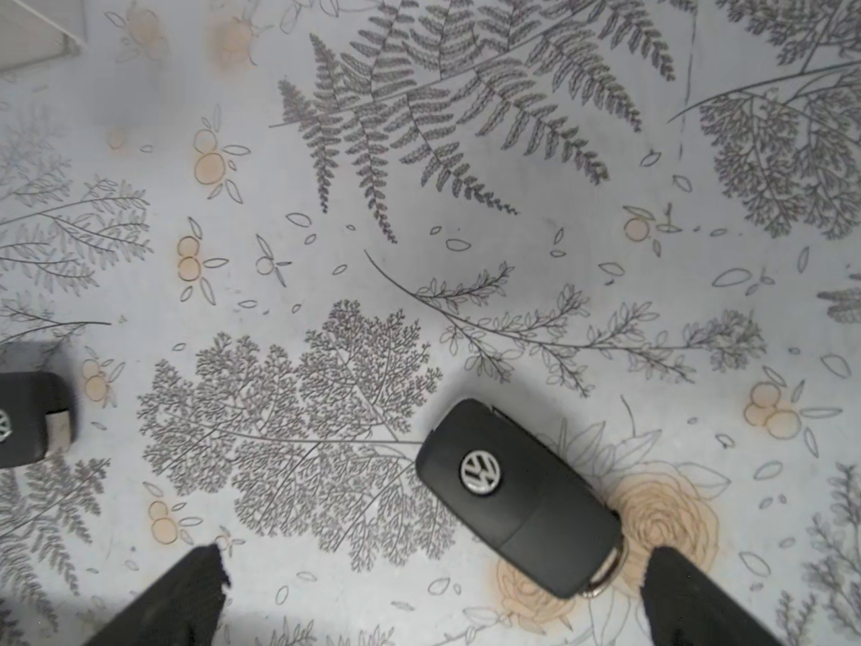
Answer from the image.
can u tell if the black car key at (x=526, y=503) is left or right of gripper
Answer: Right
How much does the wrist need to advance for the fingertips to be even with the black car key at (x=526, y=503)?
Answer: 3.8 cm
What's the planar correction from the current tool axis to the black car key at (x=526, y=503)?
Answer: Right 2.8 cm, then down 2.2 cm
